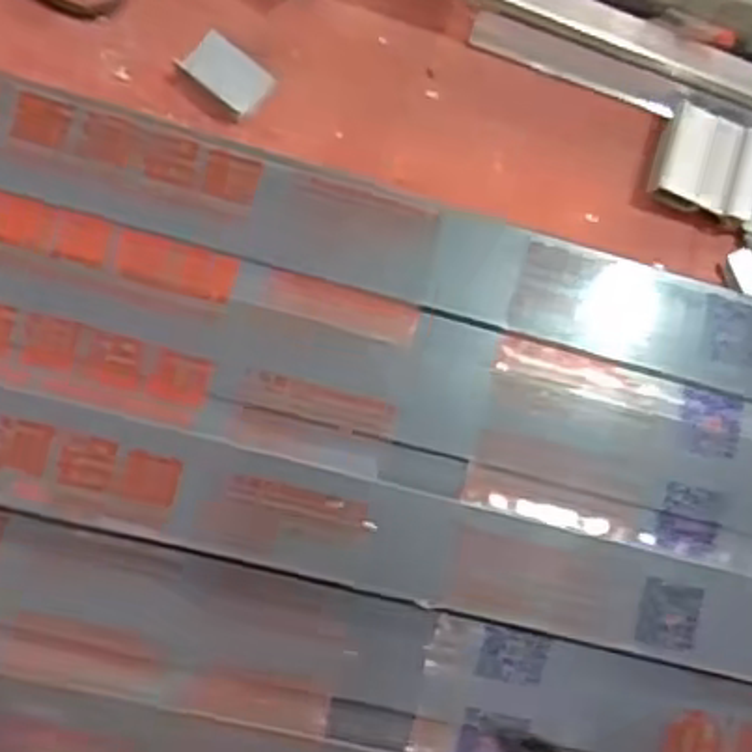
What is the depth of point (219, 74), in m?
0.45
